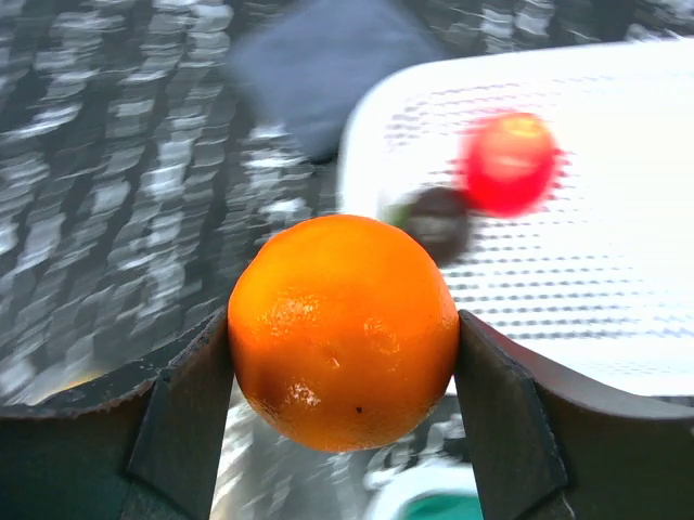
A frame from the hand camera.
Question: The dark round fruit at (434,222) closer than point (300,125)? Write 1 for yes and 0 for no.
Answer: 1

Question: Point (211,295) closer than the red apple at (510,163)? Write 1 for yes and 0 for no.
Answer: 0

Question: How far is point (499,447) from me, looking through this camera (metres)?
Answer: 0.100m.

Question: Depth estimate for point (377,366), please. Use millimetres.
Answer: 108mm.

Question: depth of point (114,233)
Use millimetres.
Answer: 405mm.

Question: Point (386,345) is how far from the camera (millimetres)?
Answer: 108mm.

